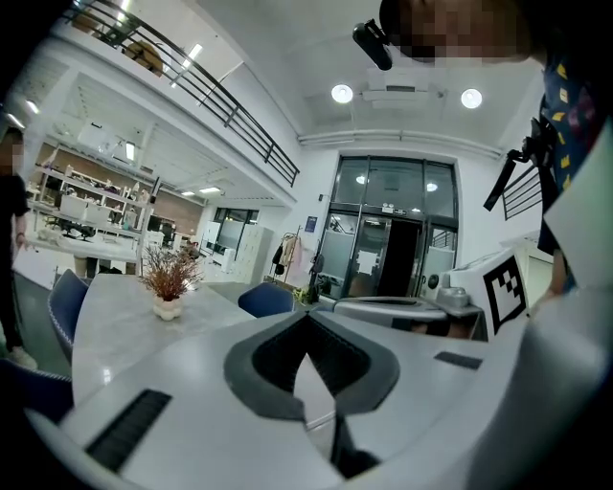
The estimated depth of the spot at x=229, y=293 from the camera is 277cm.
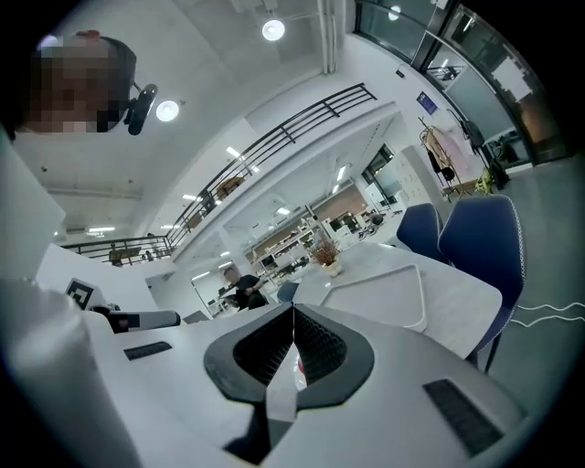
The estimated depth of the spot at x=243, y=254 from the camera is 317cm.
